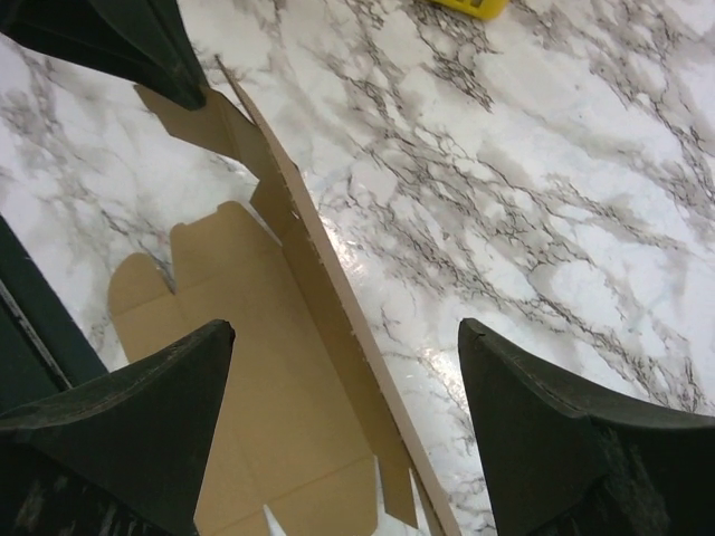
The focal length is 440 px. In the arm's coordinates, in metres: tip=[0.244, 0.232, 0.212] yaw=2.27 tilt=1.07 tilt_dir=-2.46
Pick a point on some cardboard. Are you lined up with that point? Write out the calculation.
Cardboard: pixel (314, 408)
Where the gripper would land if lowered straight down: (346, 344)
Error right in the picture ≈ -0.024 m
Error up in the picture ≈ -0.046 m
Picture right, in the arm's axes = (cos(yaw), sin(yaw)) = (cos(2.27), sin(2.27)) = (-0.644, 0.765)
Picture up, in the arm's axes = (-sin(yaw), cos(yaw)) = (-0.765, -0.644)
Move = error right · picture right + error up · picture up = -0.024 · (-0.644, 0.765) + (-0.046) · (-0.765, -0.644) = (0.051, 0.011) m
Target = tip + move = (0.244, 0.232) + (0.051, 0.011) = (0.295, 0.243) m
Distance to move = √(0.051² + 0.011²) = 0.052 m
Lined up (within 0.02 m)? 0.052 ≥ 0.02, so no
